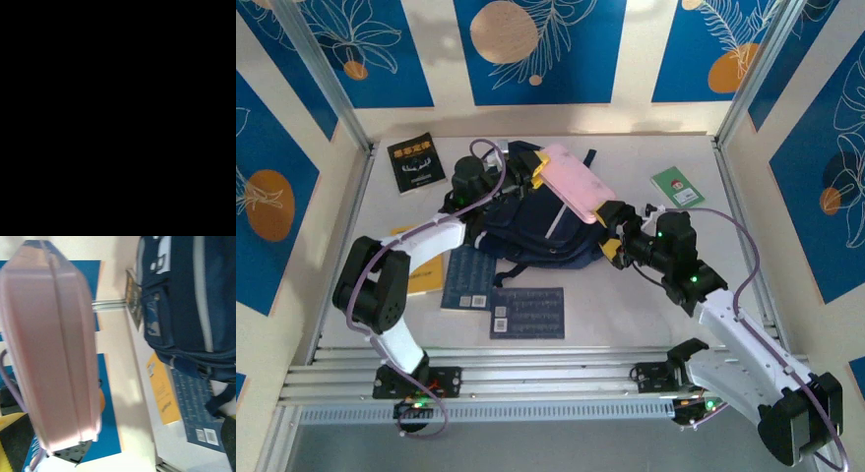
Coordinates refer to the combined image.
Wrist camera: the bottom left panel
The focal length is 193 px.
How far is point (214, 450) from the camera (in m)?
0.387
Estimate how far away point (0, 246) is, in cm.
54.1
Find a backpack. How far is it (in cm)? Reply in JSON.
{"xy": [214, 304], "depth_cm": 21.8}
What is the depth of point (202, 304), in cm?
22.9
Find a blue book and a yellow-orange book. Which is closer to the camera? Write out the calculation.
Blue book: pixel (199, 420), depth ~ 41.7 cm
Yellow-orange book: pixel (163, 389), depth ~ 57.0 cm
Compare the depths: 41.7 < 57.0
Answer: blue book
